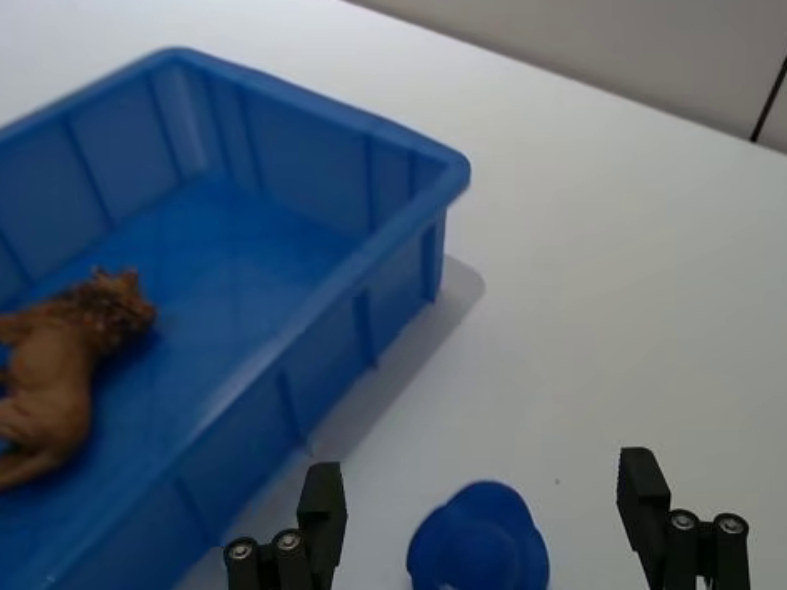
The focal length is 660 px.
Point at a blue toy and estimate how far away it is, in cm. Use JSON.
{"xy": [477, 554], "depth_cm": 18.9}
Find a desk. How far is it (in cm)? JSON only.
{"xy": [682, 290], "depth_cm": 33.1}
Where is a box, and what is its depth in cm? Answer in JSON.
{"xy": [369, 152], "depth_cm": 29.4}
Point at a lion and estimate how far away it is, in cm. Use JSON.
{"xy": [37, 382], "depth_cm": 23.7}
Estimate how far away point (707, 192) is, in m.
0.385
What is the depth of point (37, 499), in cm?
23.4
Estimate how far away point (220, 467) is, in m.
0.211
